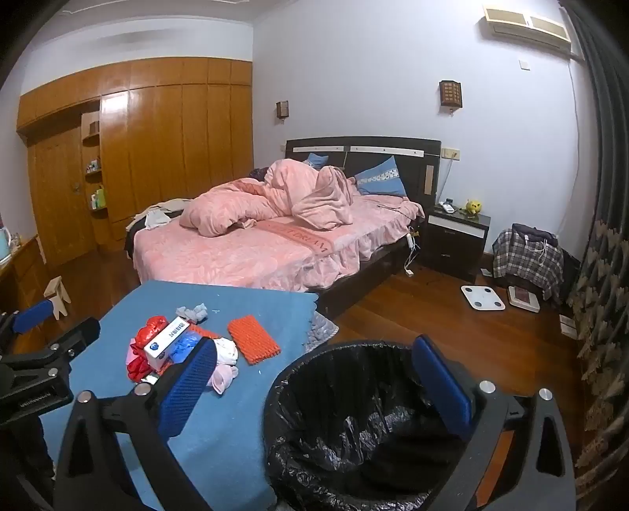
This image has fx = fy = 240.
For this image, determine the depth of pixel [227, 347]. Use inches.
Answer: 15.7
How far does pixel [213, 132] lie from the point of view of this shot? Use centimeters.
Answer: 288.0
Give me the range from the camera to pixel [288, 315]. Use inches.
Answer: 21.5
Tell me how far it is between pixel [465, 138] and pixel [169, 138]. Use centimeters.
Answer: 336.6
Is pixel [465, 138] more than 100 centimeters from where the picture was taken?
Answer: yes
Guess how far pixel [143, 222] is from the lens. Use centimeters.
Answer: 145.8
